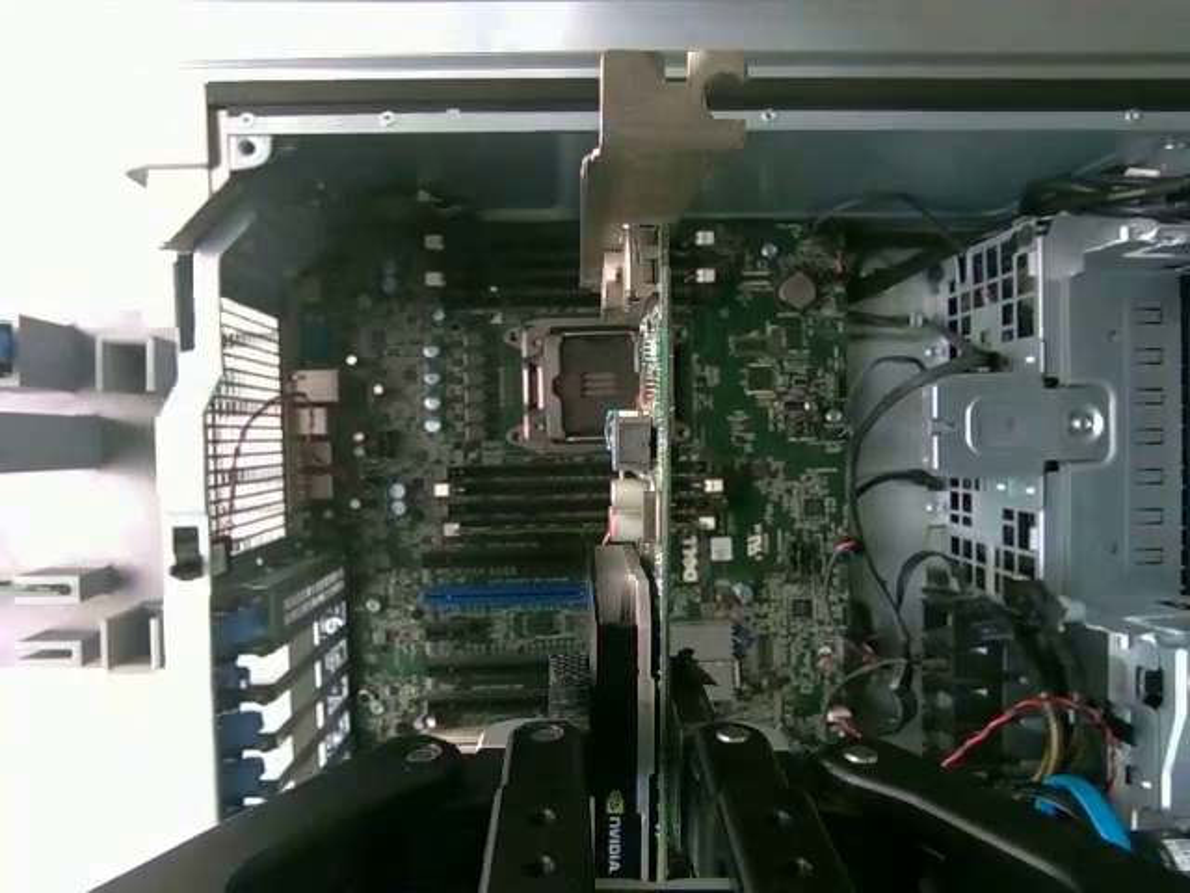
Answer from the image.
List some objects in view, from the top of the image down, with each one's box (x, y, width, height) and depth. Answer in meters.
- green computer motherboard: [299, 218, 547, 526], 0.408 m
- black cable: [846, 311, 134, 42], 0.415 m
- black cable: [844, 352, 147, 303], 0.352 m
- black cable: [857, 469, 89, 30], 0.427 m
- black cable: [894, 549, 78, 61], 0.404 m
- black cable: [995, 781, 93, 43], 0.330 m

